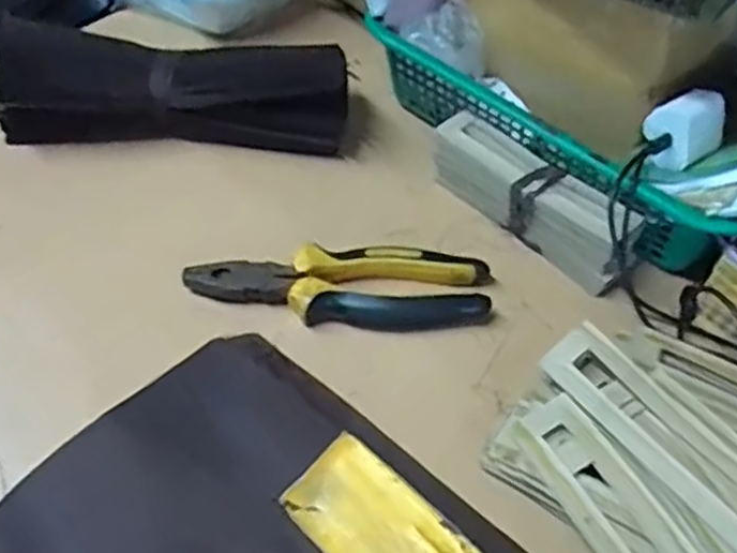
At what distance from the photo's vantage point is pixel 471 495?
0.402 m

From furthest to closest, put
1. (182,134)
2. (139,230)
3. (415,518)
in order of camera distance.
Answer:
1. (182,134)
2. (139,230)
3. (415,518)

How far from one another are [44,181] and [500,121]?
349 mm

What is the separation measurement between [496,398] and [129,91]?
0.363 metres

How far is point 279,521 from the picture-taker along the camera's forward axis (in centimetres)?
34.0

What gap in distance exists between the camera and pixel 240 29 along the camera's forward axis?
0.712 meters

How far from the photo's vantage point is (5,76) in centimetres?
56.5

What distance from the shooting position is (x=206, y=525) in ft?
1.085

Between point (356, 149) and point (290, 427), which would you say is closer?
point (290, 427)

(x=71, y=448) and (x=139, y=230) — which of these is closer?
(x=71, y=448)

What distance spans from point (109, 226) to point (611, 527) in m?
0.391

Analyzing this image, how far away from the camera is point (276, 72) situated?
21.74 inches

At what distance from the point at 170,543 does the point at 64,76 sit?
38.9cm

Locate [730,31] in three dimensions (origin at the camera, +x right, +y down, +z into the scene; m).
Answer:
(0.291, -0.197, 0.577)

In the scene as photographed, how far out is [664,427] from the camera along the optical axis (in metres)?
0.404

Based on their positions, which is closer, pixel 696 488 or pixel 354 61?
pixel 696 488

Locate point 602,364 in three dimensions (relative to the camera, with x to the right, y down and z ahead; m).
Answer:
(0.138, 0.052, 0.426)

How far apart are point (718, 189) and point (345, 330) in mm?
254

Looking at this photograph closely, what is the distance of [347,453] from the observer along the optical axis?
35.1 cm

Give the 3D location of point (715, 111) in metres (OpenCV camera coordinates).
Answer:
(0.233, -0.110, 0.481)

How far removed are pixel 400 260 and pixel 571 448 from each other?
174mm

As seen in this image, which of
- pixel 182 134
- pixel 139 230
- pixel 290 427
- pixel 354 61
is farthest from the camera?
pixel 354 61

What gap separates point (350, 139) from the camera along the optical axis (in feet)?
1.969
